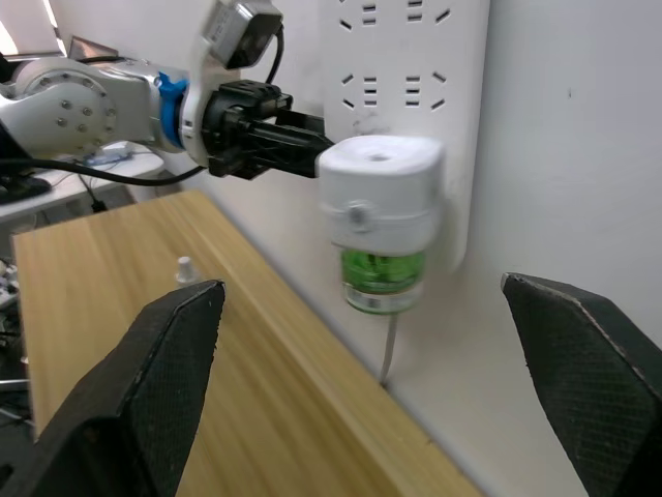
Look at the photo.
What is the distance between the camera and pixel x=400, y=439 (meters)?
Approximately 0.365 m.

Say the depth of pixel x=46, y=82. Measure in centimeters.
Approximately 24.5 cm.

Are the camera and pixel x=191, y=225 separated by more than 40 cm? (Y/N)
Y

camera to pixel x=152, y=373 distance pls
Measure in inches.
2.6 in from the camera.

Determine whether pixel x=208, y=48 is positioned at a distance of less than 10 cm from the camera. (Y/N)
N

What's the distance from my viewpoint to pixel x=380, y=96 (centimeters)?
The depth is 21.6 cm.

